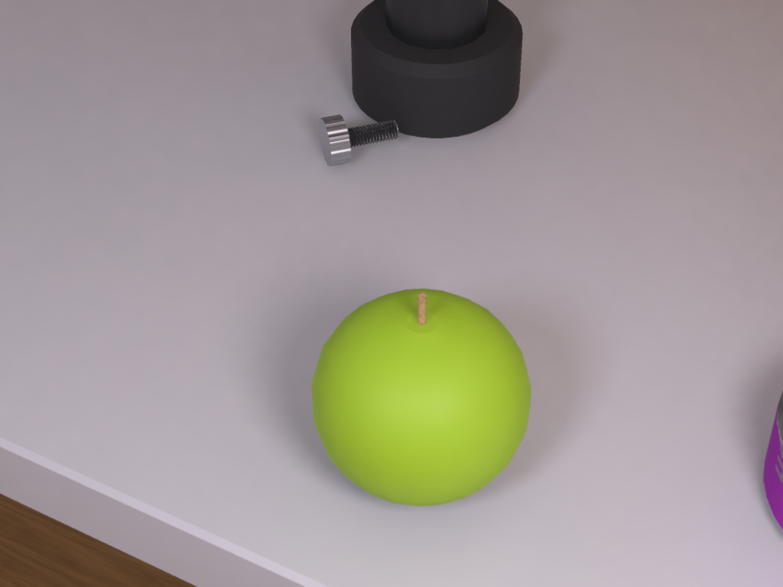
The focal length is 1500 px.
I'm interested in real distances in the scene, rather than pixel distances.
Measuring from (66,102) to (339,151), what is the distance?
0.413ft

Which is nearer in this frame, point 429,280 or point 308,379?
point 308,379

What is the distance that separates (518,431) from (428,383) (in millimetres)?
35

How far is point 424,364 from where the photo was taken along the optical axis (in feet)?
1.385

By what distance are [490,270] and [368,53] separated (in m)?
0.108

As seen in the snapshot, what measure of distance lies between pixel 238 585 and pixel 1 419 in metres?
0.098

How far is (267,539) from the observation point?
17.71 inches

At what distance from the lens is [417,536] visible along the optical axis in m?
0.451

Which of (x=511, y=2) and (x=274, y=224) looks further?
(x=511, y=2)

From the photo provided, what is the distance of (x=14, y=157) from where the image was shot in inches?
23.40

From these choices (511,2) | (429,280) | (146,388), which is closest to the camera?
(146,388)

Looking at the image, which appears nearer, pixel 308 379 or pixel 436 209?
pixel 308 379

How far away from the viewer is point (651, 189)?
0.577 m

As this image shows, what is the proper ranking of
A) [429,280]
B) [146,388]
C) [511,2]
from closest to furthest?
[146,388], [429,280], [511,2]

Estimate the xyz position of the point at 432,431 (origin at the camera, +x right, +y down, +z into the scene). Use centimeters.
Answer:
(1.1, 3.9, 42.0)

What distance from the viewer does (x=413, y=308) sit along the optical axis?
43.7cm

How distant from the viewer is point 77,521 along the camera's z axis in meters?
0.485

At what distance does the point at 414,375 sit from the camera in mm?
421

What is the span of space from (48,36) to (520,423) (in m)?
0.330

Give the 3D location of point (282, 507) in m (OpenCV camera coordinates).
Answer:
(-0.033, 0.066, 0.459)

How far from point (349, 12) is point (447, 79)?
113 mm

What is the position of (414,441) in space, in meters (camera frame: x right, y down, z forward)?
(0.007, 0.041, 0.421)

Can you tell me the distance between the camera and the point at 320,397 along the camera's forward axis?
0.438 metres
